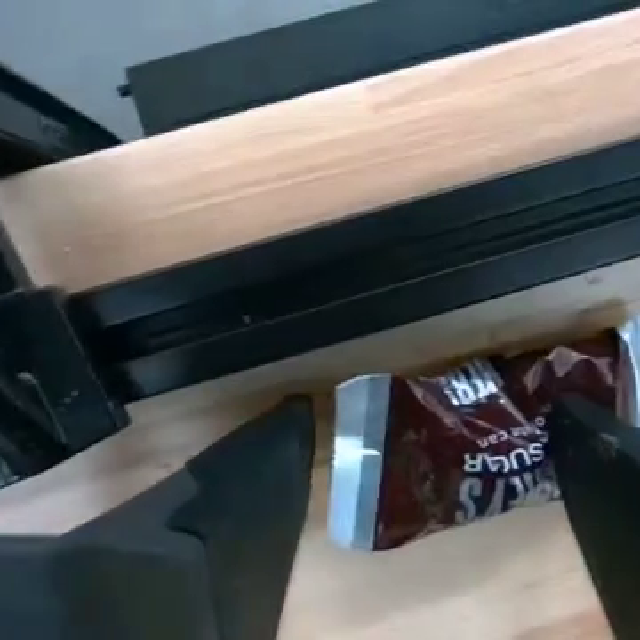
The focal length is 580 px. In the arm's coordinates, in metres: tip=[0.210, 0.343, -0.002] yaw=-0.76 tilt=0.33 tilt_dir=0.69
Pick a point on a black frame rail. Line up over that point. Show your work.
Black frame rail: pixel (491, 232)
Going straight down, the gripper lands at: (440, 425)
Error right in the picture: about 0.007 m
Error up in the picture: about 0.034 m
Picture right, in the arm's axes = (cos(yaw), sin(yaw)) = (cos(-0.76), sin(-0.76)) = (0.725, -0.689)
Picture up, in the arm's axes = (-sin(yaw), cos(yaw)) = (0.689, 0.725)
Move = error right * picture right + error up * picture up = 0.007 * (0.725, -0.689) + 0.034 * (0.689, 0.725) = (0.029, 0.020) m
New position = tip + move = (0.210, 0.343) + (0.029, 0.020) = (0.239, 0.363) m
Distance to move = sqrt(0.029^2 + 0.020^2) = 0.035 m
Lined up to begin with (within 0.02 m)? 0.035 >= 0.02, so no
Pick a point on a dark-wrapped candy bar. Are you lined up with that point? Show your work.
Dark-wrapped candy bar: pixel (500, 450)
Going straight down, the gripper lands at: (440, 425)
Error right in the picture: about 0.011 m
Error up in the picture: about -0.004 m
Picture right, in the arm's axes = (cos(yaw), sin(yaw)) = (cos(-0.76), sin(-0.76)) = (0.725, -0.689)
Picture up, in the arm's axes = (-sin(yaw), cos(yaw)) = (0.689, 0.725)
Move = error right * picture right + error up * picture up = 0.011 * (0.725, -0.689) + (-0.004) * (0.689, 0.725) = (0.005, -0.010) m
New position = tip + move = (0.210, 0.343) + (0.005, -0.010) = (0.215, 0.333) m
Distance to move = sqrt(0.005^2 + (-0.010)^2) = 0.011 m
Lined up (within 0.02 m)? 0.011 < 0.02, so yes
